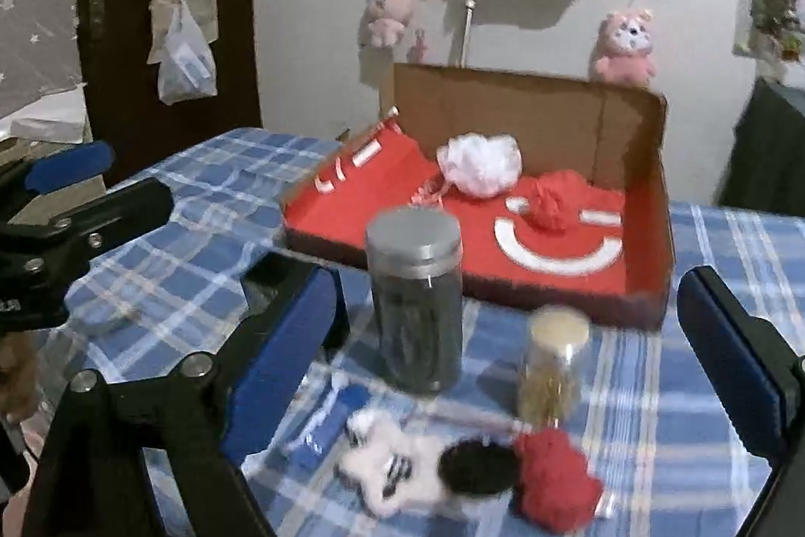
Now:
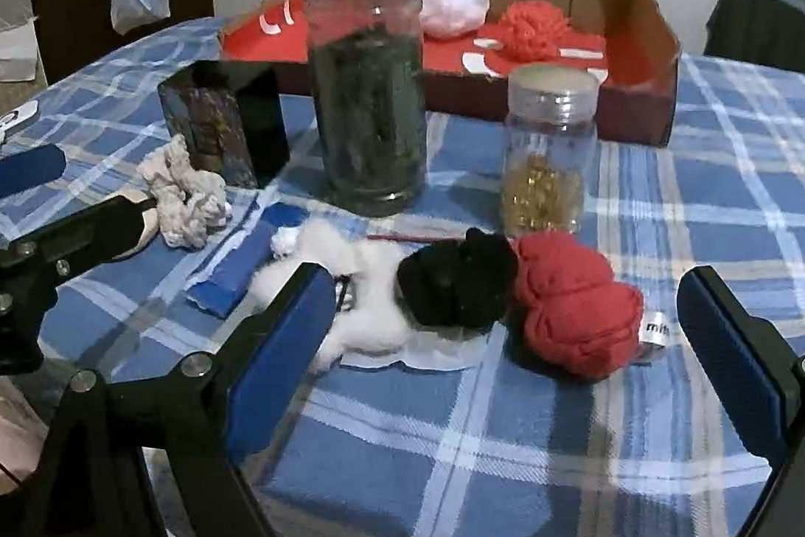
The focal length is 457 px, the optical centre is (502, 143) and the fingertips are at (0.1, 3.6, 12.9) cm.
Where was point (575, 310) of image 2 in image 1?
[554, 494]
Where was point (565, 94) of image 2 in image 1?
[567, 348]
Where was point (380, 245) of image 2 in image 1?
[427, 437]
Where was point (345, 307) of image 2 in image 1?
[403, 478]
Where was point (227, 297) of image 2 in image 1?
[315, 457]
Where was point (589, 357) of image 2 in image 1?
[560, 521]
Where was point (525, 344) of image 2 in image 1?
[522, 507]
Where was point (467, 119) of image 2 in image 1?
[496, 307]
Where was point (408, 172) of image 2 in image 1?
[449, 371]
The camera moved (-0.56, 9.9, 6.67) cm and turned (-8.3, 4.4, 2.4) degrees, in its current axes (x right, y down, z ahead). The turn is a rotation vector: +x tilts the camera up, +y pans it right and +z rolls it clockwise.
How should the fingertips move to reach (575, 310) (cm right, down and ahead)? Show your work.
In image 1: (554, 494)
Lens distortion: too large to triangulate
Depth by eye ≈ 14.7 cm
Right of the camera ≈ 2.5 cm
Down from the camera ≈ 5.7 cm
From the fingertips = (right, down, depth) - fingertips = (2.5, 5.7, 14.7) - (0.1, 3.6, 12.9) = (2.4, 2.1, 1.8) cm
Would closing now pinch that exact spot? no
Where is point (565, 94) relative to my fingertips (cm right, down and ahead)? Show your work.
In image 1: (567, 348)
Lens distortion: too large to triangulate
Depth by eye ≈ 18.4 cm
Right of the camera = (x - centre x) × depth / focal length = (565 - 502) × 18.4 / 457 = 2.5 cm
Down from the camera = (y - centre y) × depth / focal length = (94 - 143) × 18.4 / 457 = -2.0 cm
From the fingertips = (right, down, depth) - fingertips = (2.5, -2.0, 18.4) - (0.1, 3.6, 12.9) = (2.4, -5.6, 5.5) cm
Would closing now pinch that exact spot? no
